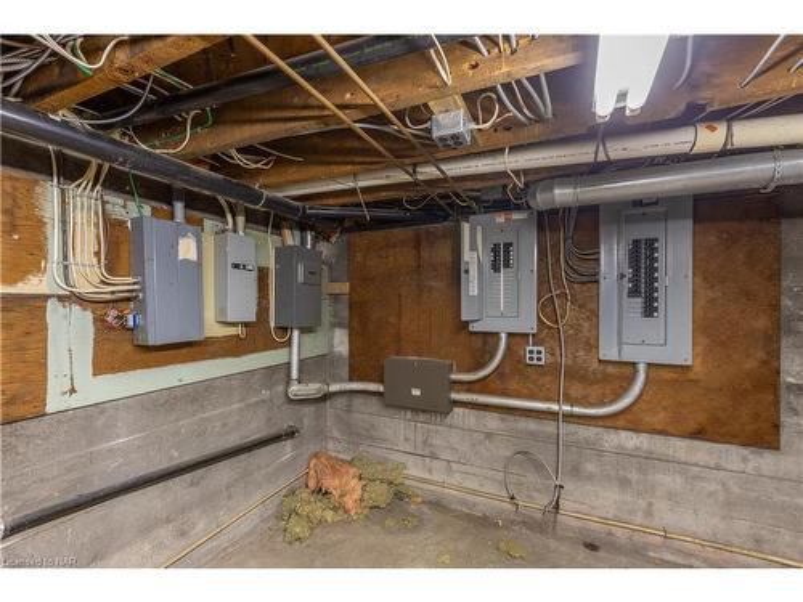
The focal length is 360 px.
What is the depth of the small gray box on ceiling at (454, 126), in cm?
126.7
